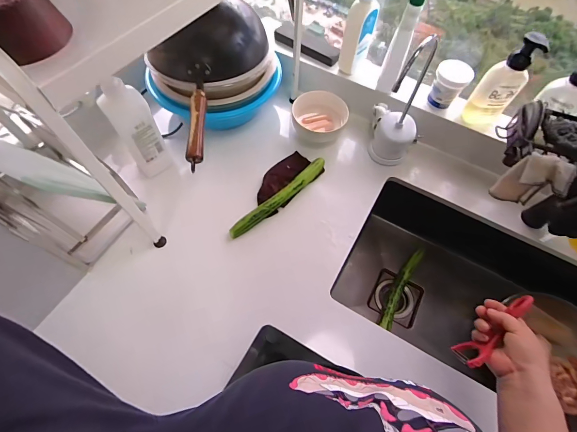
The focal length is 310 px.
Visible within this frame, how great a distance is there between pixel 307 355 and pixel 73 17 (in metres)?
0.641

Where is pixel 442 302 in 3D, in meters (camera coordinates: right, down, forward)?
(0.544, 0.308, 1.082)

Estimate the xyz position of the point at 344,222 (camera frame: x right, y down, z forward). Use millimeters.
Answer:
(140, 15, 764)

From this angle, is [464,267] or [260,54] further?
[464,267]

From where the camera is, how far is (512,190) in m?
0.585

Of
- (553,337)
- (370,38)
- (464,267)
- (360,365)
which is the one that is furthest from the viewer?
(464,267)

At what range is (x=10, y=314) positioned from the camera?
25.57 inches

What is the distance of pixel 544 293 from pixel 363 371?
0.612 meters

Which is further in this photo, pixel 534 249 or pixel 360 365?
pixel 534 249

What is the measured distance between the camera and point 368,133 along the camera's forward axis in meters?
0.852

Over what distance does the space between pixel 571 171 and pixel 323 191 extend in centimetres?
48.3

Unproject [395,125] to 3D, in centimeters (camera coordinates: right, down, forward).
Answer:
(26.2, -22.2, 74.7)

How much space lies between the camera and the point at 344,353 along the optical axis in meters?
0.592

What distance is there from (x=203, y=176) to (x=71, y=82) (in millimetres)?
480

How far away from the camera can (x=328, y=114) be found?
31.70 inches

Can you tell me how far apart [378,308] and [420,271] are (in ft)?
1.118

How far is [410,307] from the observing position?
2.812 feet

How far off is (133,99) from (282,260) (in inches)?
17.65

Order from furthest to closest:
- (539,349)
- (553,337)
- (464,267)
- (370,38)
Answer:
(464,267)
(553,337)
(370,38)
(539,349)

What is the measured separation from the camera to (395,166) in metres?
0.803

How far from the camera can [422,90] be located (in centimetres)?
77.9

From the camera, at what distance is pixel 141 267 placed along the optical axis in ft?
2.146

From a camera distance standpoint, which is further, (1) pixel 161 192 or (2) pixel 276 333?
(1) pixel 161 192
